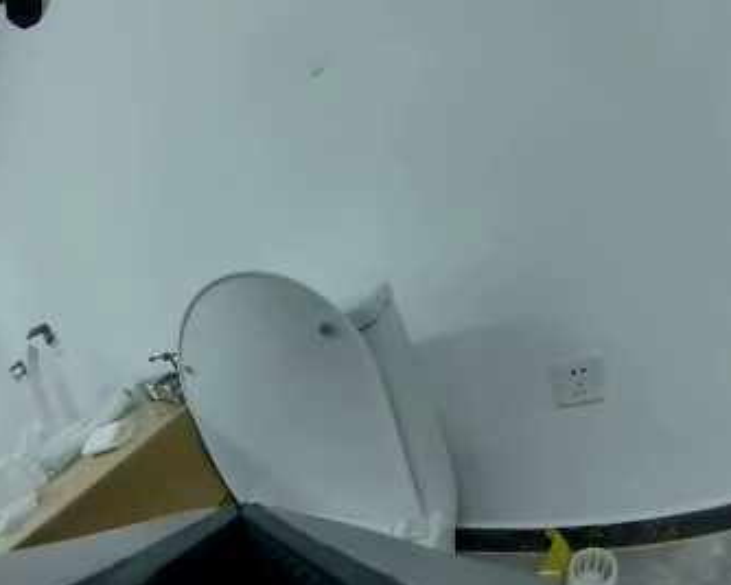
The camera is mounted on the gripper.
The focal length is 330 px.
The estimated depth of the raised lid at (305, 402) from the camera is 40.0 cm.
From point (493, 419) to the raised lid at (305, 402) it is 37.7 cm.
Taking depth into account, point (71, 404) and point (489, 450) are 120.6 cm apart.
The additional distance from the camera to point (121, 318), beyond point (25, 465), is 49.9 cm.
In the real scene, point (416, 349) and point (25, 465) are separated by 80.6 cm, point to point.
Comparing how far point (502, 82) and point (489, 450) are from the camera, the nearer is point (502, 82).
The distance between the lens and point (71, 404) is 75.2 cm.
